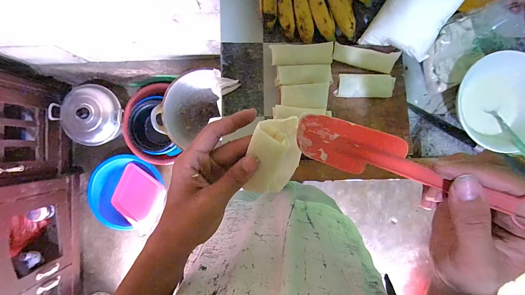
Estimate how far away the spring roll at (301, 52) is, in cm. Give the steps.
Edge pixels: (271, 55), (333, 52)
Physical span ≈ 10.4 cm
Span in pixels = √((333 − 271)² + (55 − 52)²) = 62 px
Focal length ≈ 260 px
Depth = focal length × physical span ÷ span in pixels = 260 × 10.4 ÷ 62 = 43.6 cm
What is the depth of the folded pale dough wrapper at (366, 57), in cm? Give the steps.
Edge pixels: (333, 53), (395, 63)
Physical span ≈ 10.5 cm
Span in pixels = √((395 − 333)² + (63 − 53)²) = 63 px
Depth = focal length × physical span ÷ span in pixels = 260 × 10.5 ÷ 63 = 43.3 cm
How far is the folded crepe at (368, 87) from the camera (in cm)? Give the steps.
Edge pixels: (338, 85), (394, 86)
Physical span ≈ 9.4 cm
Span in pixels = √((394 − 338)² + (86 − 85)²) = 56 px
Depth = focal length × physical span ÷ span in pixels = 260 × 9.4 ÷ 56 = 43.6 cm
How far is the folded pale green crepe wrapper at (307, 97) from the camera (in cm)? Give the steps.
Edge pixels: (280, 96), (328, 96)
Physical span ≈ 8.0 cm
Span in pixels = 328 − 280 = 48 px
Depth = focal length × physical span ÷ span in pixels = 260 × 8.0 ÷ 48 = 43.3 cm
